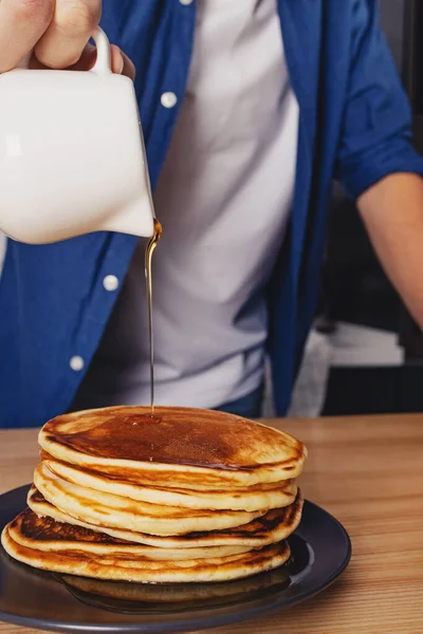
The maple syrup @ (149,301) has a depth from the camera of 26.2 in.
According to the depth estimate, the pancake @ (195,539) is 22.2 in from the camera.
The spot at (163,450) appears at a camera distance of 22.6 in.
